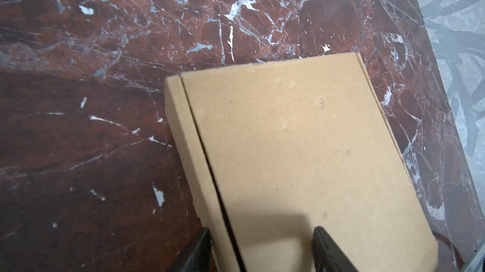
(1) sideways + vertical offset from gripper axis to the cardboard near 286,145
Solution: right 1.4 centimetres; up 3.7 centimetres
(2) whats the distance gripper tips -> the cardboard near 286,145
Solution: 4.7 centimetres
